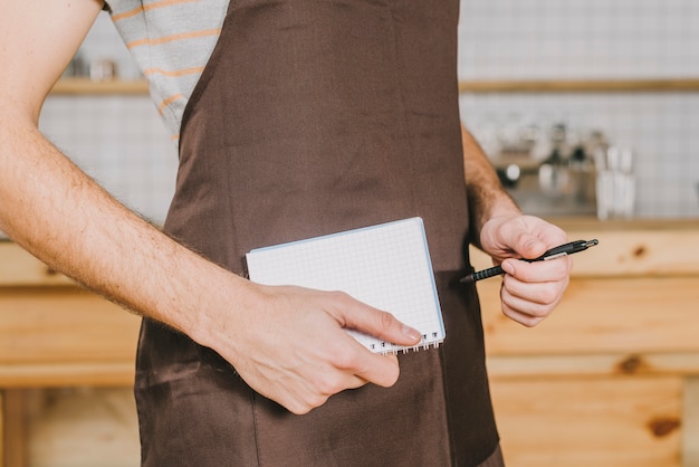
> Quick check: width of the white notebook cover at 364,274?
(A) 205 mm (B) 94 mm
(B)
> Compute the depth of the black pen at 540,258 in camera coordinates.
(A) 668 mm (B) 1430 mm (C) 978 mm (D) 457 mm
(C)
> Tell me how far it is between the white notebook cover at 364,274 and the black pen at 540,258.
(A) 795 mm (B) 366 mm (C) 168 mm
(C)
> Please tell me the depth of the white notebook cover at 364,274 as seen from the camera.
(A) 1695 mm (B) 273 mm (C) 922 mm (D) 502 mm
(C)
